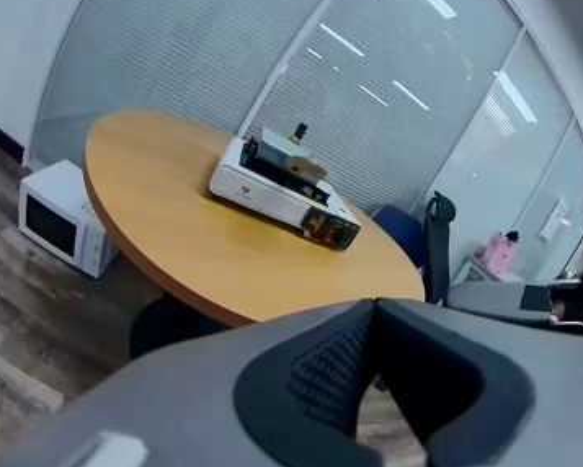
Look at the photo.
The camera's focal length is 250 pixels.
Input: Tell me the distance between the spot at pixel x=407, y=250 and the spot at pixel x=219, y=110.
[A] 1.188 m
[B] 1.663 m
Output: [A]
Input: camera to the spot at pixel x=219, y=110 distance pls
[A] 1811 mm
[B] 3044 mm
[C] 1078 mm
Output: [C]
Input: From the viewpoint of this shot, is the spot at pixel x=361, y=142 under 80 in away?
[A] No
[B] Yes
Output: [B]
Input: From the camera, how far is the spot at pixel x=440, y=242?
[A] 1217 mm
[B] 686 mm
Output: [A]
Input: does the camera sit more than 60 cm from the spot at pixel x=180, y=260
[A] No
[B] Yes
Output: [A]
